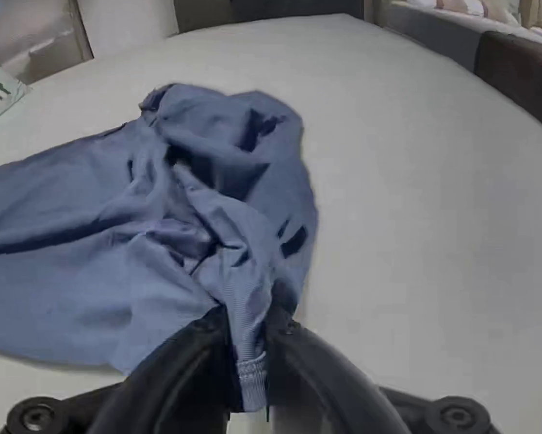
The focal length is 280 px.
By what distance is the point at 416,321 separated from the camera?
0.153 meters

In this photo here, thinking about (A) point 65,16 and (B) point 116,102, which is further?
(A) point 65,16

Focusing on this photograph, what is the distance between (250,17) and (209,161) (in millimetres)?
2642

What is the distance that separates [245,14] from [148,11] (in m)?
0.922

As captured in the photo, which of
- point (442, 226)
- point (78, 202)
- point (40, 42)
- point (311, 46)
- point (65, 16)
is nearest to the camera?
point (442, 226)

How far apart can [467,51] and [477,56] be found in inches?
4.20

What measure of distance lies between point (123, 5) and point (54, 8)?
0.652 m

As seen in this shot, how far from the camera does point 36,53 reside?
1.305m

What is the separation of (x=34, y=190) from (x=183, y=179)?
201 millimetres

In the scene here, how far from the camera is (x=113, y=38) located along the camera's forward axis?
1.950 m

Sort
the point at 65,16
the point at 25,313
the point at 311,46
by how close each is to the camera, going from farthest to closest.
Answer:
the point at 65,16 → the point at 311,46 → the point at 25,313

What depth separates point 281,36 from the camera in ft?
2.235

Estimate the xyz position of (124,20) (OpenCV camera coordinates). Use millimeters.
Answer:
(-1344, -1792, 1862)

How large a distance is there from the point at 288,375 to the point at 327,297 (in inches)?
3.94

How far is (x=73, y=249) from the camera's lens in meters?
0.175

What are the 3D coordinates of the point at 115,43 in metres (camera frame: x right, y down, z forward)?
(-1.476, -1.623, 1.988)

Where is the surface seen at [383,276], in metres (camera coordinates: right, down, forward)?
(0.076, 0.041, 0.176)

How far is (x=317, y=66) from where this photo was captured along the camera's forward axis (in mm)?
462

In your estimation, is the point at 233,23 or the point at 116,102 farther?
the point at 233,23

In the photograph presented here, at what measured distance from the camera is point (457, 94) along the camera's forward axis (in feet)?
1.183

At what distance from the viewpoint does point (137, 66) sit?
2.105ft

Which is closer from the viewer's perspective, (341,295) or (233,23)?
(341,295)

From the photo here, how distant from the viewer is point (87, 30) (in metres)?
1.820
